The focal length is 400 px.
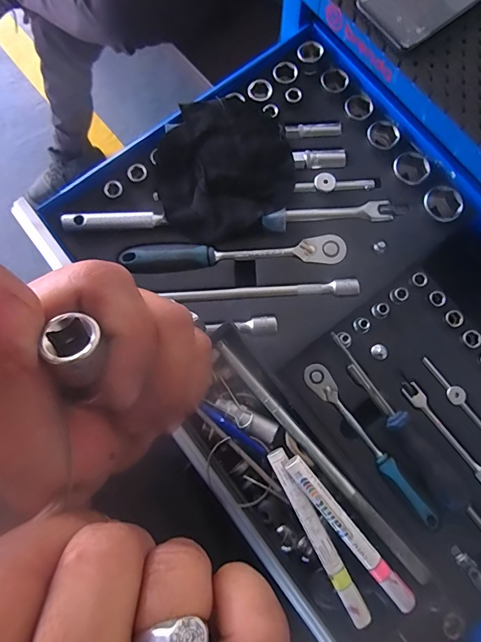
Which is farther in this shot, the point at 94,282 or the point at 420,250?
the point at 420,250

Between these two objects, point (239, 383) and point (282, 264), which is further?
point (282, 264)

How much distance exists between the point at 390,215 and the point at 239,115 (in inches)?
7.93

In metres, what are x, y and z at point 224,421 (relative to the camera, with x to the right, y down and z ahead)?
(-0.014, 0.087, 0.356)

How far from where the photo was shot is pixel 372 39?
38.0 centimetres

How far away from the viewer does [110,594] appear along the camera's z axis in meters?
0.105

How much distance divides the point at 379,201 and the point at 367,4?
0.190 metres

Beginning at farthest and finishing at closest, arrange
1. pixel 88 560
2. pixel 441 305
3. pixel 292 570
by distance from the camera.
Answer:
pixel 441 305 → pixel 292 570 → pixel 88 560

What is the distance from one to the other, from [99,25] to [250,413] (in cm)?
83.9

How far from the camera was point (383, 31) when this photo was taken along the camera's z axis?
0.369 m

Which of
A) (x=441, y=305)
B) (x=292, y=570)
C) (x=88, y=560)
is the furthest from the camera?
(x=441, y=305)

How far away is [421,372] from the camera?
15.99 inches

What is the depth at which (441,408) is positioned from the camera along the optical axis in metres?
0.398

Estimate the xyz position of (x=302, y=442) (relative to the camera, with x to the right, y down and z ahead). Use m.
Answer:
(0.053, 0.104, 0.350)

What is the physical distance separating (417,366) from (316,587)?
219 mm

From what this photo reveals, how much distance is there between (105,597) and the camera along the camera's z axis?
0.104 metres

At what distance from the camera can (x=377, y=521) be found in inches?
13.10

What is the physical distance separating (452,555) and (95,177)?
52.4 centimetres

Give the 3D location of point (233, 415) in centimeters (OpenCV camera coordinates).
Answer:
(-0.6, 8.4, 36.7)

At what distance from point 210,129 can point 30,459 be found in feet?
1.299

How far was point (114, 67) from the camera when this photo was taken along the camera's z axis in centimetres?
146.8

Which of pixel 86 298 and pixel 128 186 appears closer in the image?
pixel 86 298

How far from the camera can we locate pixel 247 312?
0.422 m
